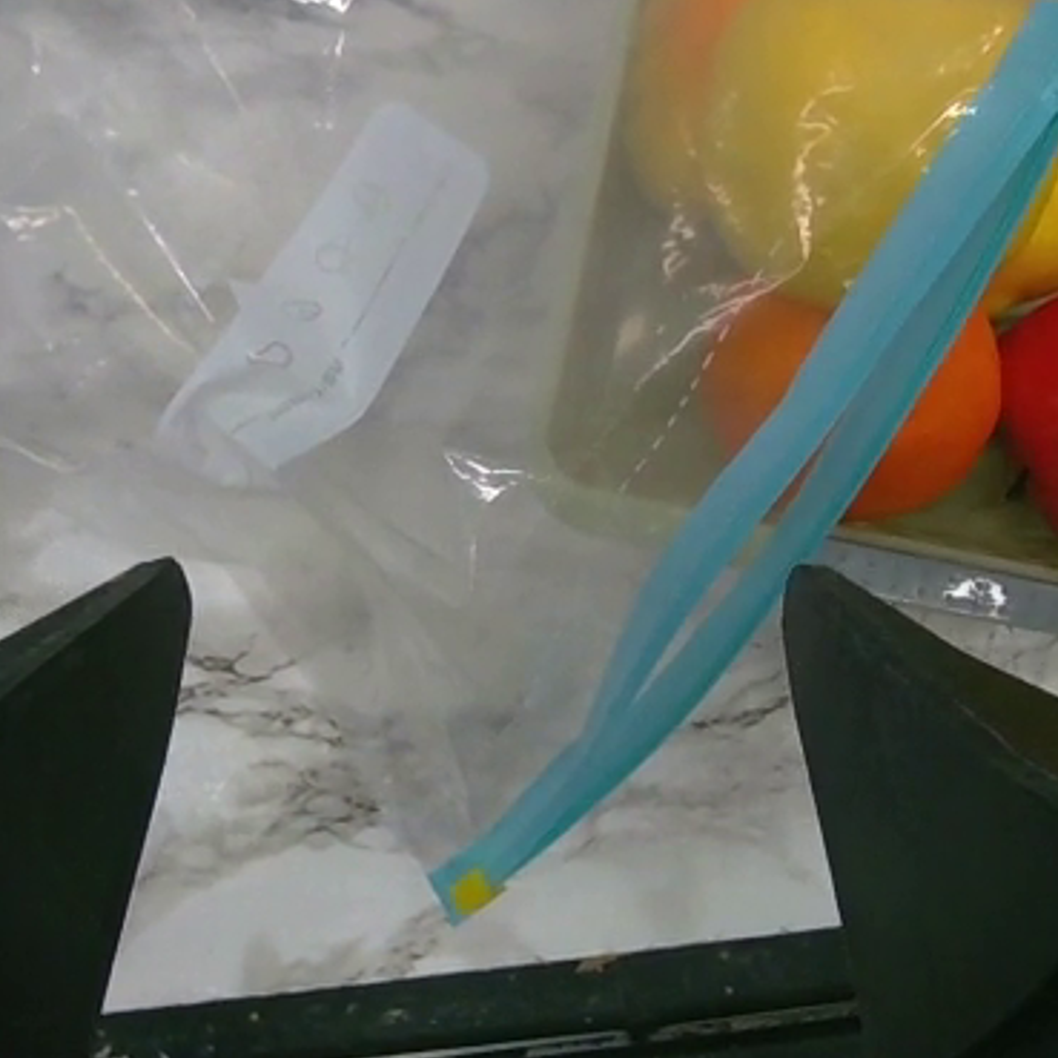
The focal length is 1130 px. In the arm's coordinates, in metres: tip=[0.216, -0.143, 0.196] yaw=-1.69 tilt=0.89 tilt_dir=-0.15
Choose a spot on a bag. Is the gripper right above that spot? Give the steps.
Bag: at (457, 87)
Going straight down, the gripper lands at: (487, 519)
Offset right in the image: about -0.010 m
Offset up in the image: about 0.128 m
Image right, in the arm's axes = (cos(yaw), sin(yaw)) = (cos(-1.69), sin(-1.69)) = (-0.119, -0.993)
Image up, in the arm's axes = (-sin(yaw), cos(yaw)) = (0.993, -0.119)
Move = offset right * image right + offset up * image up = -0.010 * (-0.119, -0.993) + 0.128 * (0.993, -0.119) = (0.128, -0.005) m
New position = tip + move = (0.216, -0.143) + (0.128, -0.005) = (0.344, -0.148) m
Distance to move = sqrt(0.128^2 + (-0.005)^2) = 0.128 m
Lined up (within 0.02 m)? 0.128 >= 0.02, so no
